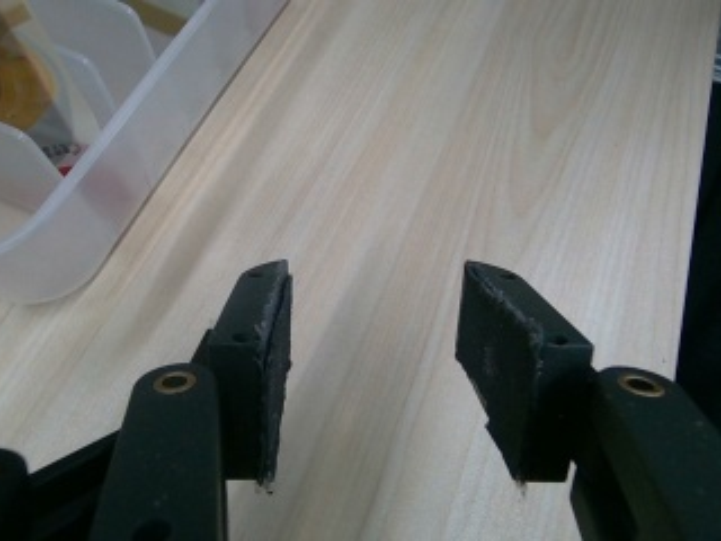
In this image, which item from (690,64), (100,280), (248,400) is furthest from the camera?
(690,64)

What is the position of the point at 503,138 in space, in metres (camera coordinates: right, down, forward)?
(0.061, -0.057, 0.214)

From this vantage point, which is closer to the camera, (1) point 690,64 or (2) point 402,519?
(2) point 402,519

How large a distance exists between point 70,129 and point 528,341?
0.458 ft

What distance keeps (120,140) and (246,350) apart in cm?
10.0

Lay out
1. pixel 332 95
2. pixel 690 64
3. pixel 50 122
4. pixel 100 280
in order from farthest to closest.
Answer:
pixel 690 64 → pixel 332 95 → pixel 100 280 → pixel 50 122

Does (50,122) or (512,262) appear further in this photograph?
(512,262)

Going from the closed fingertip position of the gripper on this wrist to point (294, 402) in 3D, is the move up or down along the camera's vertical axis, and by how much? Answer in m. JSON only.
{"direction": "down", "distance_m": 0.036}

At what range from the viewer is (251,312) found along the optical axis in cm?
8.2

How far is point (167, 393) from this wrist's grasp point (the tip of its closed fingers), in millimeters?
57

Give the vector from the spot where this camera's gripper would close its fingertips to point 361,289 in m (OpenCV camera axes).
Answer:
(-0.003, -0.001, 0.065)

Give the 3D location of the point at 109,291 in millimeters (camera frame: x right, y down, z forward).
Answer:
(-89, 8, 168)

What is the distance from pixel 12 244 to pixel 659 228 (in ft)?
0.74

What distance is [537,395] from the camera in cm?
7.6

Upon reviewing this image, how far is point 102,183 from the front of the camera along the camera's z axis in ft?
0.46

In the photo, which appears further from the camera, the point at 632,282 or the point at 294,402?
the point at 632,282

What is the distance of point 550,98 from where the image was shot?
0.744 ft

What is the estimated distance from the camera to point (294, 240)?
0.604 feet

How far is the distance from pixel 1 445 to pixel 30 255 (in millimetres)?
65

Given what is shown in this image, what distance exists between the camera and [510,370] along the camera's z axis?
0.274 ft

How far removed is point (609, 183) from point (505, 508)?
5.41 inches

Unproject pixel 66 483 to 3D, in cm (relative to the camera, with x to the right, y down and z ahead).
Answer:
(-3.8, 2.8, 6.1)

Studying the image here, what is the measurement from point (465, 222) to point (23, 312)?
0.538 ft

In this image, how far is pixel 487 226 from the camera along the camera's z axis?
0.640ft

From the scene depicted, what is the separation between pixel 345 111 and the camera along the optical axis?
0.695 feet

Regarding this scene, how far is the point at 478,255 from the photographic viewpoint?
189 millimetres

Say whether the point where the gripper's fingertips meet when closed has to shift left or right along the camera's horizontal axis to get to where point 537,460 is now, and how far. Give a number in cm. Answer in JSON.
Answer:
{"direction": "right", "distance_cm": 2.5}
